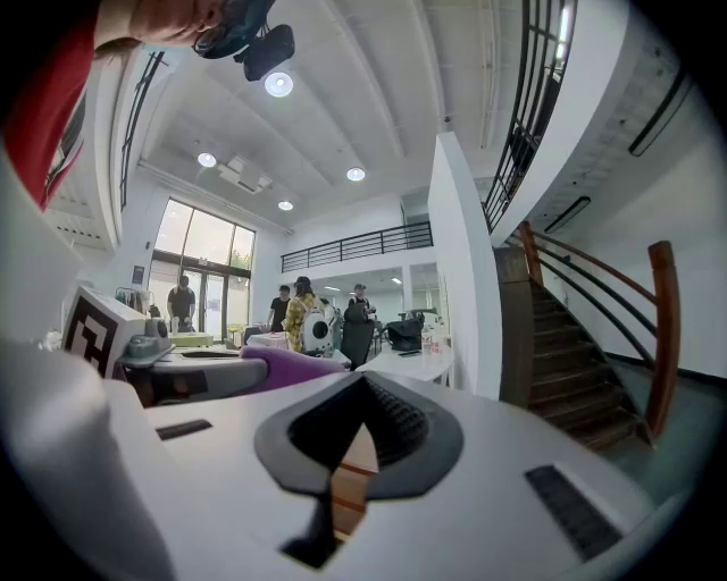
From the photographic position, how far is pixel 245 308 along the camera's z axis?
5.287m

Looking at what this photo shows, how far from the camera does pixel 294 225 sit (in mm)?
6425

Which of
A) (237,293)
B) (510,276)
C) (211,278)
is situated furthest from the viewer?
(237,293)

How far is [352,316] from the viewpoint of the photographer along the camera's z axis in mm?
1446

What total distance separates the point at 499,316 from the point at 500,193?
382.2 cm

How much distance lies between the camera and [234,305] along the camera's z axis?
4909 millimetres

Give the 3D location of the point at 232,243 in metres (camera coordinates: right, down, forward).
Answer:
(-4.528, -1.588, 4.894)

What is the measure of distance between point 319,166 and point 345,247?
8.931ft

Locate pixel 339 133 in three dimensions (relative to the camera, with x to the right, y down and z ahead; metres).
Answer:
(-0.658, -3.976, 3.427)

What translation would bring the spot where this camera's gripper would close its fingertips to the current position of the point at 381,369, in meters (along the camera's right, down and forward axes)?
(0.092, 0.371, 0.755)

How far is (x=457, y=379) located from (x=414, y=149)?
5820mm

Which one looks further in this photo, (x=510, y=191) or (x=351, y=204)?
(x=351, y=204)

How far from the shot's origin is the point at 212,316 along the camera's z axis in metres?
4.181

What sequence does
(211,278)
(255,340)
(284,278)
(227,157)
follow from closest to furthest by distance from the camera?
(255,340) → (227,157) → (211,278) → (284,278)

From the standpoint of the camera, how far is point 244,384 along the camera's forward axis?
112mm

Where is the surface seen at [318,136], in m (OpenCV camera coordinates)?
(-1.214, -4.015, 3.522)

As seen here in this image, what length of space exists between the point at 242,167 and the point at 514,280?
19.097ft

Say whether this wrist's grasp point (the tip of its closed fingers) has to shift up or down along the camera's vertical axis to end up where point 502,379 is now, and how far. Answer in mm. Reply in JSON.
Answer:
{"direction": "down", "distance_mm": 301}

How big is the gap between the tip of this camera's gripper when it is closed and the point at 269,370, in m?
0.091

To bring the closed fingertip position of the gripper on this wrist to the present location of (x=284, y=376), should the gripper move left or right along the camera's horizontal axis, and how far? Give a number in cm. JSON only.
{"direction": "left", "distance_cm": 7.0}

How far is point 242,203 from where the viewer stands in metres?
4.566

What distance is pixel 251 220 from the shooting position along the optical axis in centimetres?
538.3

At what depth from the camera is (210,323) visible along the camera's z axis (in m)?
4.073

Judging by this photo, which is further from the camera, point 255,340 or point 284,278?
point 284,278

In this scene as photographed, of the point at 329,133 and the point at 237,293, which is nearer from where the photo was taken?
the point at 329,133

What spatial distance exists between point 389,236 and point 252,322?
537.1 centimetres

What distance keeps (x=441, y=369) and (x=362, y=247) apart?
15.862ft
